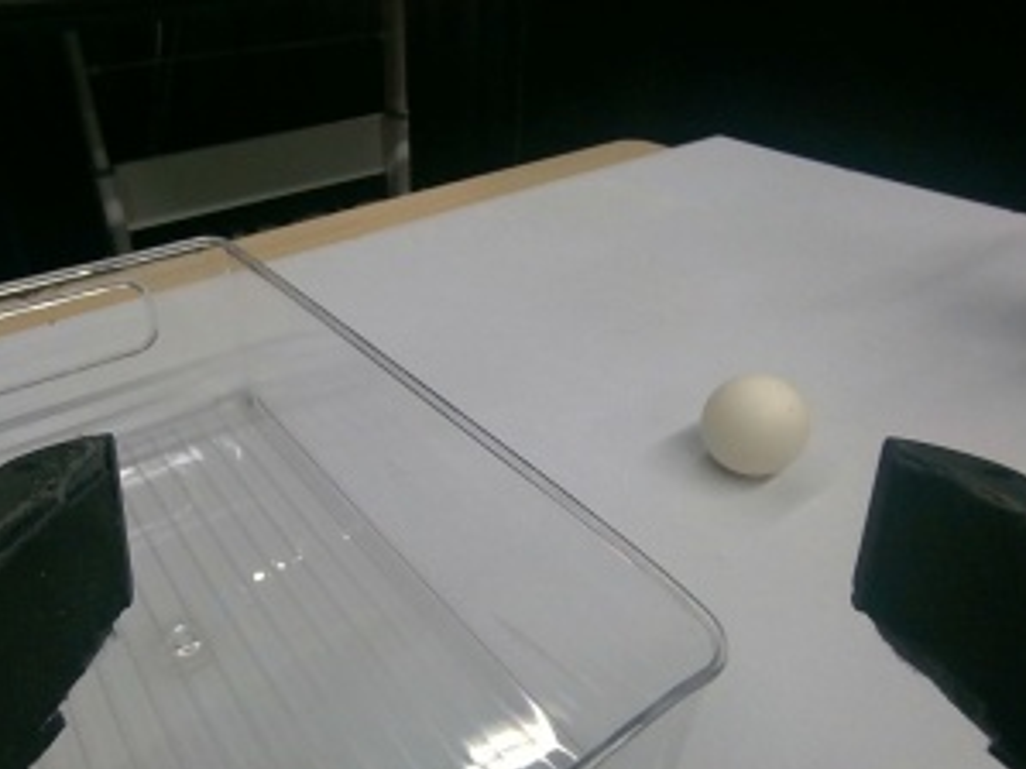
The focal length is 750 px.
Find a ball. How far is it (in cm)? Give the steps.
Pixel: (760, 420)
Edges: (709, 402), (801, 448)
Apparent size = √((801 − 709)² + (448 − 402)²) = 103 px
Physical size ≈ 3.7 cm
Distance from the camera = focal length × physical size / apparent size = 750 × 3.7 / 103 = 26.9 cm
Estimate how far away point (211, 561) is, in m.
0.26
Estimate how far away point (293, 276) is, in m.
0.45
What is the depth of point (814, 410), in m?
0.34
